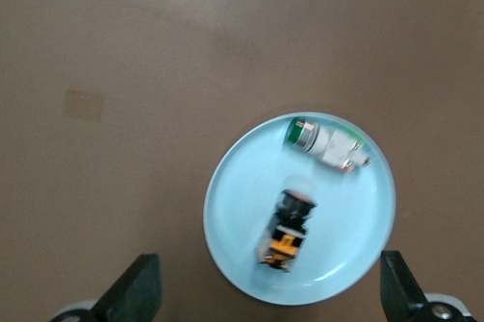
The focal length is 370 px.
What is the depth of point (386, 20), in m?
0.378
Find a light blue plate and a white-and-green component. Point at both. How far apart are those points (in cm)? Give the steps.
Light blue plate: pixel (231, 173), depth: about 34.6 cm
White-and-green component: pixel (324, 144), depth: about 33.7 cm
Gap in the image plane: about 9.0 cm
Depth gap = 34.6 - 33.7 = 0.9 cm
Straight-line distance = sqrt(gap in the image plane^2 + depth gap^2) = sqrt(9.0^2 + 0.9^2) = 9.0 cm
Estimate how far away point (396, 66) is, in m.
0.384
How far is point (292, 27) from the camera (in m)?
0.355
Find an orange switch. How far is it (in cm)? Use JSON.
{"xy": [289, 232], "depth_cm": 33.2}
